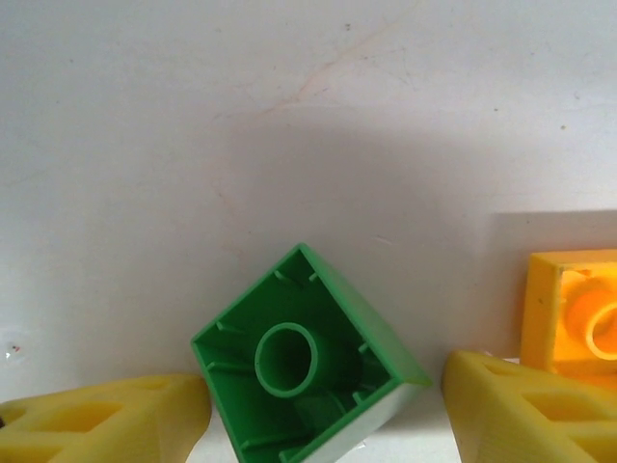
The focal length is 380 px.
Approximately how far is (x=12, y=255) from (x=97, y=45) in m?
0.05

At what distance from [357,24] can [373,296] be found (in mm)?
57

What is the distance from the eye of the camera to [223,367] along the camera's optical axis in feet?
0.26

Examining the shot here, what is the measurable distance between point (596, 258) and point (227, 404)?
8.1 centimetres

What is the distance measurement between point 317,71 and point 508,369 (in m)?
0.07

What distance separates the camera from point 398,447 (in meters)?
0.09

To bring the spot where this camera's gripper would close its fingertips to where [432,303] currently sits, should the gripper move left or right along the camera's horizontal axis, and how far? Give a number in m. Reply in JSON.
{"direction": "right", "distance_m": 0.027}

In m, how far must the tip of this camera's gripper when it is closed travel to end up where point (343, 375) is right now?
0.02

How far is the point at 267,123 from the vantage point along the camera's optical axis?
77 millimetres

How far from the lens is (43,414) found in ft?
0.22

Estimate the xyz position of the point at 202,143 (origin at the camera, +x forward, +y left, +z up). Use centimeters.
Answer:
(7.7, 2.2, 1.8)

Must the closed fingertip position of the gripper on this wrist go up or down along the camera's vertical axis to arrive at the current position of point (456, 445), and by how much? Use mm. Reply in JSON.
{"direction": "down", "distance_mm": 19}

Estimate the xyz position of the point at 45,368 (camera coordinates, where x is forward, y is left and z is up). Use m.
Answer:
(0.085, 0.060, -0.031)

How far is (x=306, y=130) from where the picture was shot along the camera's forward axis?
0.08m

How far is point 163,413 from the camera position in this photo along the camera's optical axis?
8.1 centimetres

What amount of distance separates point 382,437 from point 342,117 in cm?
7.7

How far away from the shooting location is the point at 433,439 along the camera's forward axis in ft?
0.31

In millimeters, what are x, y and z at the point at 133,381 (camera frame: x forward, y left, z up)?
(76, 35, -30)

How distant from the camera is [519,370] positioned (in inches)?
3.06

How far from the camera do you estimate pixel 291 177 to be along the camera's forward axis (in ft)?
0.26

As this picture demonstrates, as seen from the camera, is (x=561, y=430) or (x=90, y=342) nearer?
(x=561, y=430)

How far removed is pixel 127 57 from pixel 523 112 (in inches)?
3.18

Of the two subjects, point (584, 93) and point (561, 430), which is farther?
point (584, 93)

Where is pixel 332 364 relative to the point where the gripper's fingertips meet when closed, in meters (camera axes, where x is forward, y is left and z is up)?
(-0.018, -0.003, 0.008)
